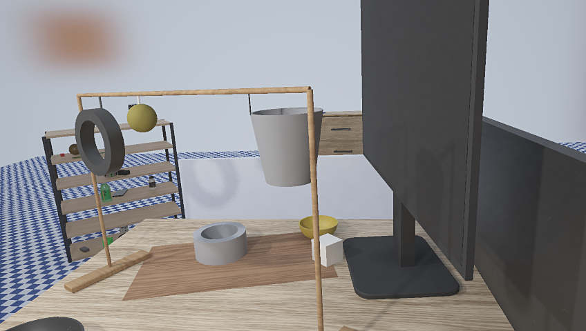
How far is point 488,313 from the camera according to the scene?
56.6cm

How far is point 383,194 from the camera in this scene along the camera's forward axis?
1.184 meters

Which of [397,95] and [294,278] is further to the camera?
[294,278]

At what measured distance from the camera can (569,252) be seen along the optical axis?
39.0 cm

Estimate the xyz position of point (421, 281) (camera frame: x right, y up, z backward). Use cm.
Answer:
(21.3, -19.3, -64.0)

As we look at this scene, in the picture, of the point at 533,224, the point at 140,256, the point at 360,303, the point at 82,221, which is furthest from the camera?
the point at 82,221

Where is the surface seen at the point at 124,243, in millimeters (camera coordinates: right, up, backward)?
(-385, -179, -884)

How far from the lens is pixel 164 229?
0.956 metres

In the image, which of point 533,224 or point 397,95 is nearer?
point 533,224

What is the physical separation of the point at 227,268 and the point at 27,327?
318mm

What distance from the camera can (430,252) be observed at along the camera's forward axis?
0.740 m

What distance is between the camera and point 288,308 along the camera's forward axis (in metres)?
0.606

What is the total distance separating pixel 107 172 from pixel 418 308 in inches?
21.06

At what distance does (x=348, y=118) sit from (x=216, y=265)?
1740mm

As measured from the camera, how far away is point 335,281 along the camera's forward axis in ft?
2.213

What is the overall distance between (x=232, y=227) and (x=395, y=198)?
34.8 cm

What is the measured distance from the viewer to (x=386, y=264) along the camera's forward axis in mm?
703
